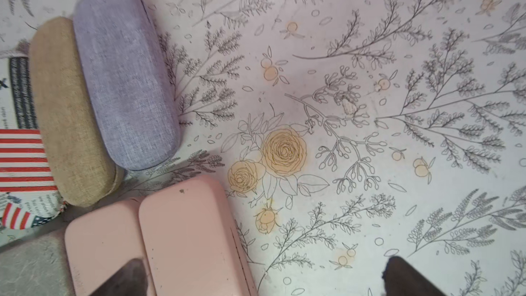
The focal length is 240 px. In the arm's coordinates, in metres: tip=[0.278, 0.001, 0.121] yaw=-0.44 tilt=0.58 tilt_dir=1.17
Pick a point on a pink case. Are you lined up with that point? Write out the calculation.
Pink case: at (192, 261)
Spot straight below the gripper: (269, 216)
Error right in the picture ≈ -0.059 m
Error up in the picture ≈ -0.029 m
Picture right, in the arm's axes = (cos(yaw), sin(yaw)) = (cos(-0.44), sin(-0.44)) = (0.905, -0.426)
Picture up, in the arm's axes = (-sin(yaw), cos(yaw)) = (0.426, 0.905)
Move = error right × picture right + error up × picture up = -0.059 × (0.905, -0.426) + (-0.029) × (0.426, 0.905) = (-0.066, -0.001) m
Target = tip + move = (0.278, 0.001) + (-0.066, -0.001) = (0.212, 0.000) m
Length of the move = √((-0.066)² + (-0.001)²) = 0.066 m
Lined up (within 0.02 m)? 0.066 ≥ 0.02, so no
